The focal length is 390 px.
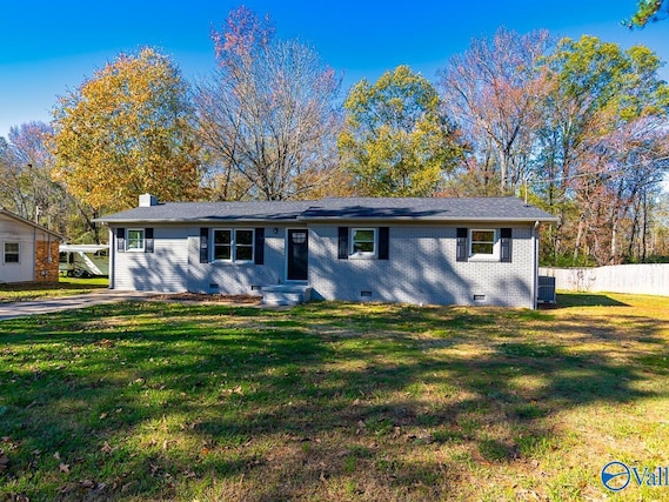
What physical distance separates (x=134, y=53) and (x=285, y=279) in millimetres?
17399

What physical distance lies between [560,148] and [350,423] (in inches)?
1019

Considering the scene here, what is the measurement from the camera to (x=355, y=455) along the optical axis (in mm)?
2988

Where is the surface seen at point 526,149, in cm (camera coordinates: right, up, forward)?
(1193, 629, 2393)

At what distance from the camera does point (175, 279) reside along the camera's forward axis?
1425cm

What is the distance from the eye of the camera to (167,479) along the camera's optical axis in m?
2.68

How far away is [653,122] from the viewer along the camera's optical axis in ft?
69.1

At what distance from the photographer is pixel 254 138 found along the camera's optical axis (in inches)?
881

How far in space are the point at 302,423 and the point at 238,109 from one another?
2131 cm

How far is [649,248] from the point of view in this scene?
29.5 m

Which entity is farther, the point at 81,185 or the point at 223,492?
the point at 81,185

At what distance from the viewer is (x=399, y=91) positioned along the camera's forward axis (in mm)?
25938

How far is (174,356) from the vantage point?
5372mm

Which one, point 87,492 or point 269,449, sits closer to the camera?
point 87,492

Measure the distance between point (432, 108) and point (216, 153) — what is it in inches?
553

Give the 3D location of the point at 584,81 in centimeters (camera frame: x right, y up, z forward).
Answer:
(1514, 1023, 2321)

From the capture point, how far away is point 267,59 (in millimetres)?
21606

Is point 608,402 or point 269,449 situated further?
point 608,402

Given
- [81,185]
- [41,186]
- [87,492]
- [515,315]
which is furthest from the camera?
[41,186]

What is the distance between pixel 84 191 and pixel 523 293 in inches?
841

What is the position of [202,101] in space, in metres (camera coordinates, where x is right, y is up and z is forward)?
(-7.40, 8.41, 21.87)

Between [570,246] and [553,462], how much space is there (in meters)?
26.2

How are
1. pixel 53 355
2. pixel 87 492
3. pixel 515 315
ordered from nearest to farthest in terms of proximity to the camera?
1. pixel 87 492
2. pixel 53 355
3. pixel 515 315
